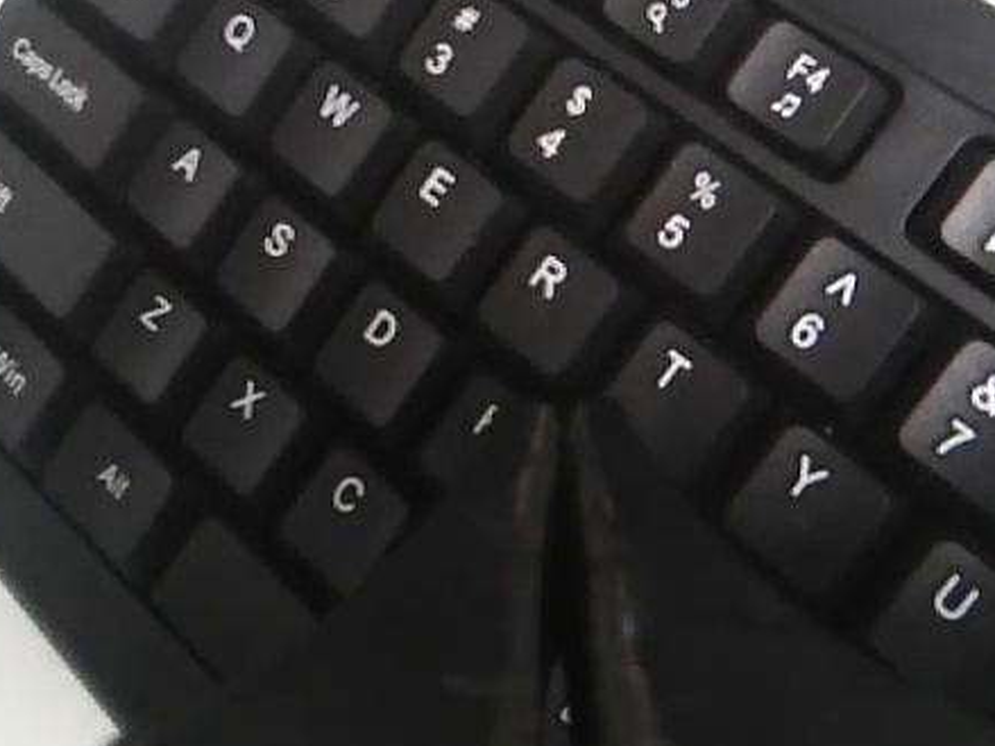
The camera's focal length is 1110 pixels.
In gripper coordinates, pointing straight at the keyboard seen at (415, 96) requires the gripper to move up.
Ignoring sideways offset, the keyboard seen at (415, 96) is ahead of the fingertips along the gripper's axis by 4.4 cm.
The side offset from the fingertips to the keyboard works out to 1.9 cm left.
